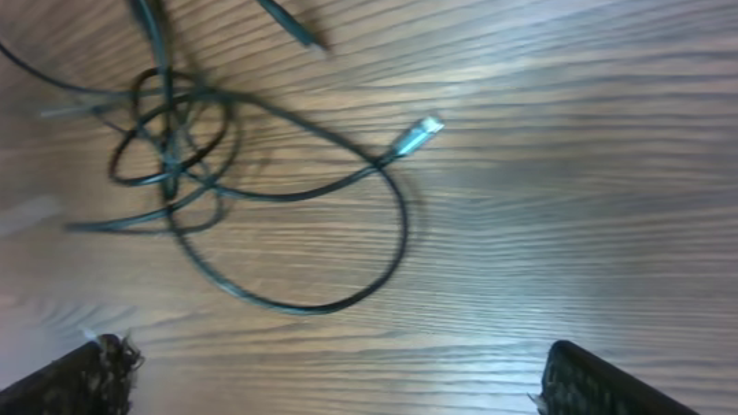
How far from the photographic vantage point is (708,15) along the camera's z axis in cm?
19.8

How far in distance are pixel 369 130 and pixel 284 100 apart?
0.199 ft

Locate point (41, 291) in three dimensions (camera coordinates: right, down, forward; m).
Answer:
(-0.346, 0.089, 0.449)

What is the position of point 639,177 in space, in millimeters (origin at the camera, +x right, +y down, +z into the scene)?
(134, -15, 226)

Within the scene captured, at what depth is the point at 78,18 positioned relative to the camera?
324mm

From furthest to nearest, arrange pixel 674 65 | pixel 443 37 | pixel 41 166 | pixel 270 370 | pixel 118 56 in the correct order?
pixel 41 166
pixel 270 370
pixel 118 56
pixel 443 37
pixel 674 65

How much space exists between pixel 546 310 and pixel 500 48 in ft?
0.49

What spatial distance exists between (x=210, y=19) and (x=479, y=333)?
0.27 metres

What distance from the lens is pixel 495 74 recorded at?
0.771 feet

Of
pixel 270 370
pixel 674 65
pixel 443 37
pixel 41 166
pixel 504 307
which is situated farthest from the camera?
pixel 41 166

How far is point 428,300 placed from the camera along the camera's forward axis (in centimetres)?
28.9

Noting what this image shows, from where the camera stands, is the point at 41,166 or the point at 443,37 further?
the point at 41,166

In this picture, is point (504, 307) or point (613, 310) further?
point (504, 307)

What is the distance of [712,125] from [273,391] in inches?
13.41

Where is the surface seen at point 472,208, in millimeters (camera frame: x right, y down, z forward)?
(60, 1, 261)

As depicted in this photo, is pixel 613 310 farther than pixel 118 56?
No

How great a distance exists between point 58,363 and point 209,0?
0.27 meters

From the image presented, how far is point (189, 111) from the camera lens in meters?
0.31

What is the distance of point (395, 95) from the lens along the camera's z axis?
0.26 meters

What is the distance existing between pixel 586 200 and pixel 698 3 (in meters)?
0.10

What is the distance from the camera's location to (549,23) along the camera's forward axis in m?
0.22

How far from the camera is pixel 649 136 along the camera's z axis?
0.22 metres

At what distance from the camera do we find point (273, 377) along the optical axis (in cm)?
36.1
